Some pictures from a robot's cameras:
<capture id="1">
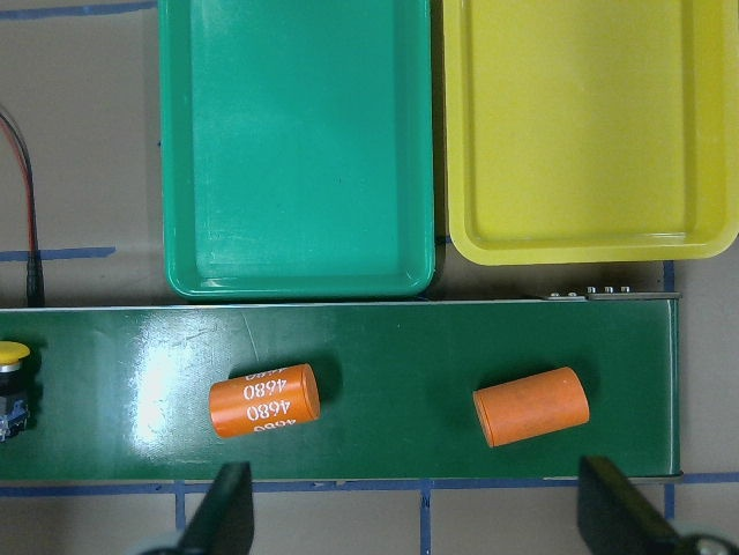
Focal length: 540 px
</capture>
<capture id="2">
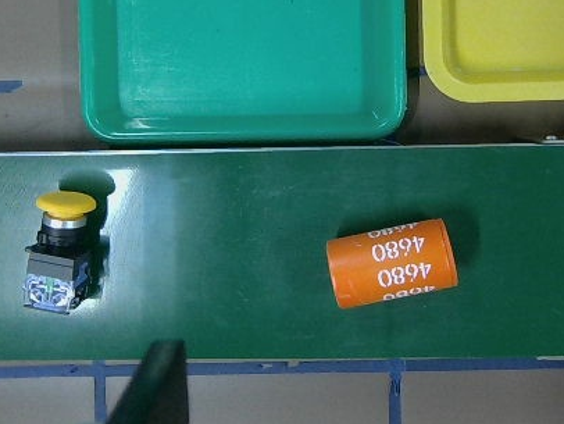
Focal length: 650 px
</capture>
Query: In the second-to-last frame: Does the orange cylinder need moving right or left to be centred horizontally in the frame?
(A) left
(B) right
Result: A
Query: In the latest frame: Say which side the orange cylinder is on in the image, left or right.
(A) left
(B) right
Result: B
